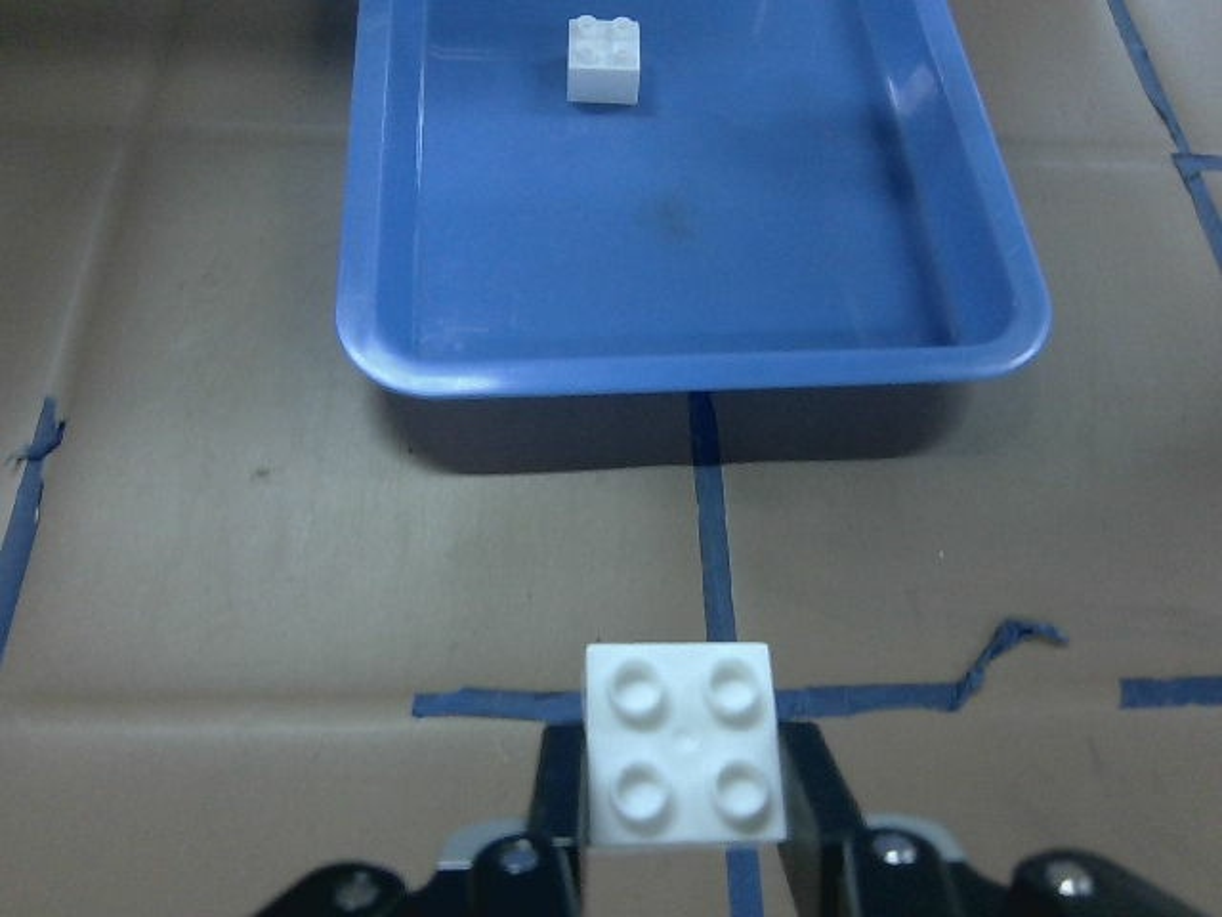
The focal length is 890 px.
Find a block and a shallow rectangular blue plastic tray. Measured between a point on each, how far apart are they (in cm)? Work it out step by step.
Block: pixel (680, 715), depth ≈ 14.8 cm
Shallow rectangular blue plastic tray: pixel (795, 220), depth ≈ 38.4 cm
Gap across the image ≈ 16.0 cm
Depth gap = 38.4 - 14.8 = 23.6 cm
Straight-line distance = sqrt(gap across the image^2 + depth gap^2) = sqrt(16.0^2 + 23.6^2) = 28.5 cm
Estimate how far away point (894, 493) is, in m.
0.330
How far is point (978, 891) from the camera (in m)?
0.111
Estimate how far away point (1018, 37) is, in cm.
44.7
